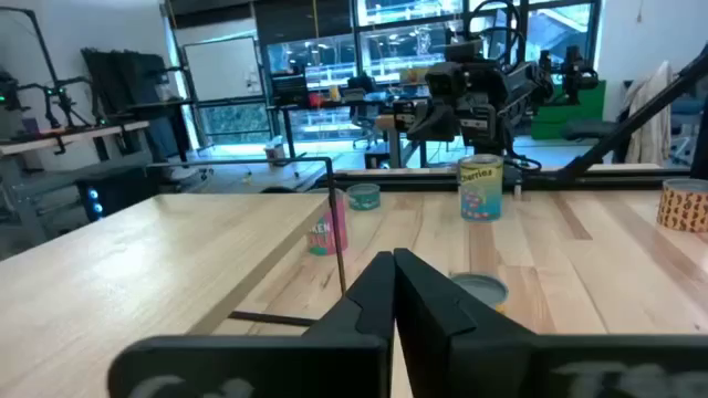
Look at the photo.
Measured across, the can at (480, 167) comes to 0.07 meters.
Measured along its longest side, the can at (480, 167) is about 0.11 meters.
